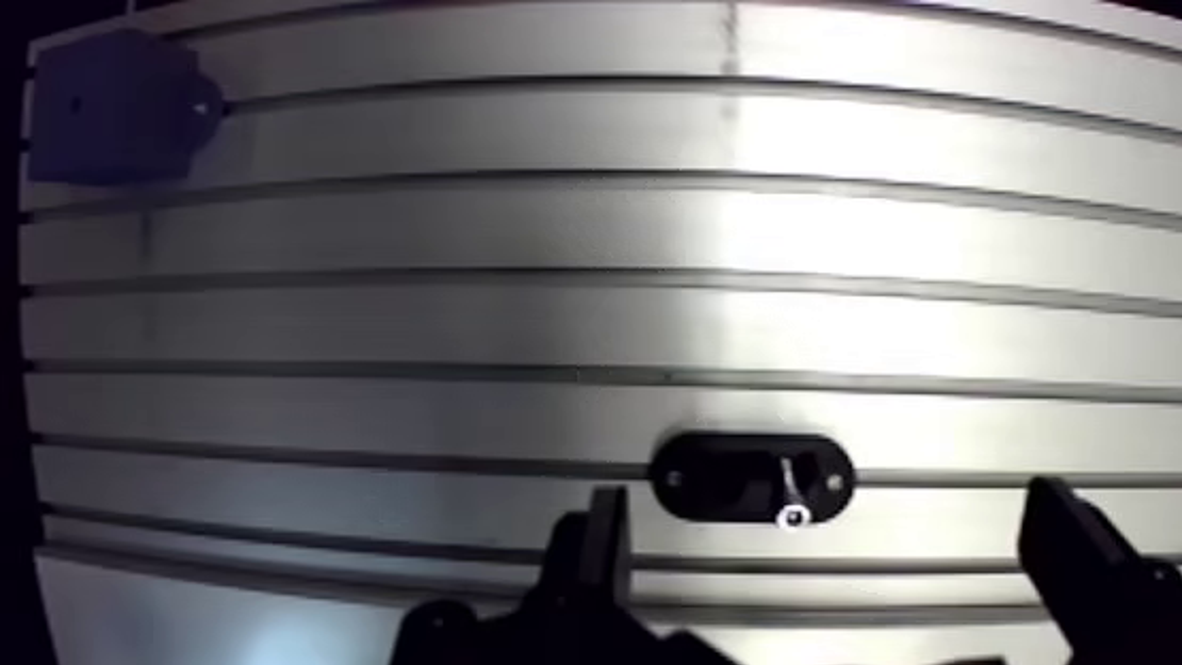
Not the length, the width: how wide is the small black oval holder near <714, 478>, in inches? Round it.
2 inches
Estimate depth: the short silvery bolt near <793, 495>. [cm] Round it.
38 centimetres
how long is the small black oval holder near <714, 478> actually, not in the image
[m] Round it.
0.11 metres
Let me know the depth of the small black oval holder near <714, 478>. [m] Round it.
0.41 metres
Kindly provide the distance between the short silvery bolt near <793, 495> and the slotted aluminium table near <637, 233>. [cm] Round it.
15 centimetres
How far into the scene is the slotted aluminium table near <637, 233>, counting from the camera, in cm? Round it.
40 centimetres
